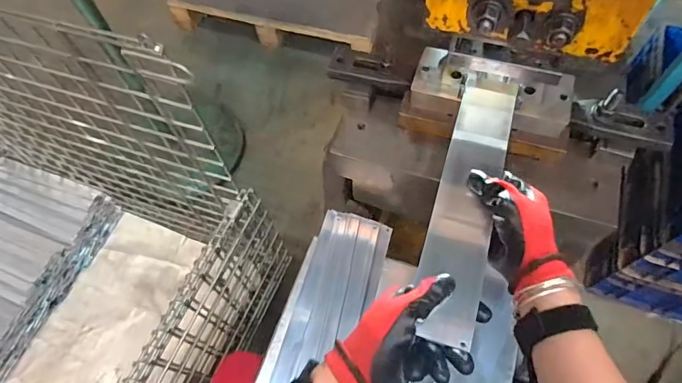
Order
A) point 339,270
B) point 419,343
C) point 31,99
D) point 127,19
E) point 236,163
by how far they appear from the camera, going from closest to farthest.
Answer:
point 419,343 < point 339,270 < point 31,99 < point 236,163 < point 127,19

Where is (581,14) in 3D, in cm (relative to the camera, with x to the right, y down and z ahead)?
(19.3, -14.2, 35.0)

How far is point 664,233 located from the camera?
869 millimetres

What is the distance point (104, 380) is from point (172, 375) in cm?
33.0

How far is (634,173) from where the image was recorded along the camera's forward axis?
1038 mm

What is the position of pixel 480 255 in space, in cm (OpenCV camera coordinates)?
(13.9, 6.4, 44.0)

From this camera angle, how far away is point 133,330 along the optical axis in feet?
3.34

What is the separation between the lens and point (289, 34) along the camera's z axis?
1.53m

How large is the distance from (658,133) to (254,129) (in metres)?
1.15

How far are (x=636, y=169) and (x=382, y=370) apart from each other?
3.094 feet

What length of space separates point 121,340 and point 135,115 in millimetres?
602

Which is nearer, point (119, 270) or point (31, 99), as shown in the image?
point (31, 99)

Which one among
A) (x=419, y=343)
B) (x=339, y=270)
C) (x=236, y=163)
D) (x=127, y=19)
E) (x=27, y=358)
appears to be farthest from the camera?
(x=127, y=19)

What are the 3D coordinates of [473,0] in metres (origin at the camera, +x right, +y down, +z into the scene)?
(0.112, -0.162, 0.371)

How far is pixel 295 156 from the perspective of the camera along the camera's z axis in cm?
138.0

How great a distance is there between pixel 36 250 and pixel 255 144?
2.247 feet

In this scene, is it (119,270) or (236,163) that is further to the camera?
(236,163)

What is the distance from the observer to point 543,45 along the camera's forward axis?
38.6 centimetres

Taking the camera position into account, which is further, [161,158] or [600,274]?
[600,274]

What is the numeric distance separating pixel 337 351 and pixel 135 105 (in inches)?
18.65

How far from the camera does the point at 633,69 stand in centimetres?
124.5

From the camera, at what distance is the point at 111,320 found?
3.331 feet

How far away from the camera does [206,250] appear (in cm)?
75.0
